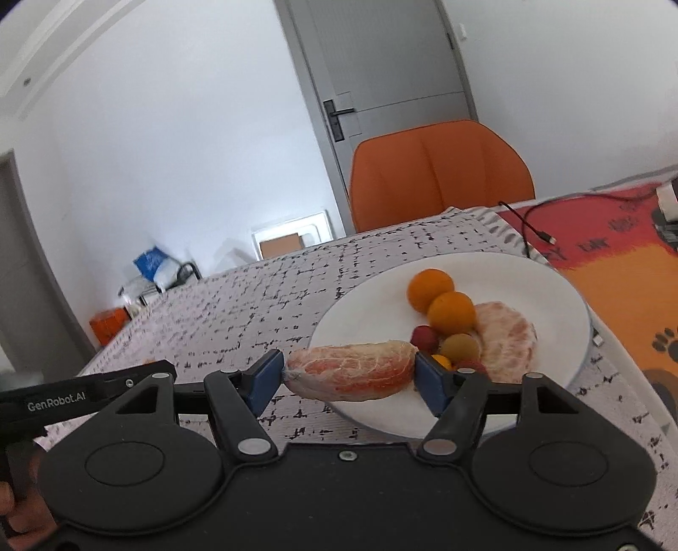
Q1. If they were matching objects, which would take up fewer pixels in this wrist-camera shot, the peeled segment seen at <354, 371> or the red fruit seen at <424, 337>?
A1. the red fruit

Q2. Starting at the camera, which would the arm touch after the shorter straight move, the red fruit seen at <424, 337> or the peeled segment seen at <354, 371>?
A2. the peeled segment

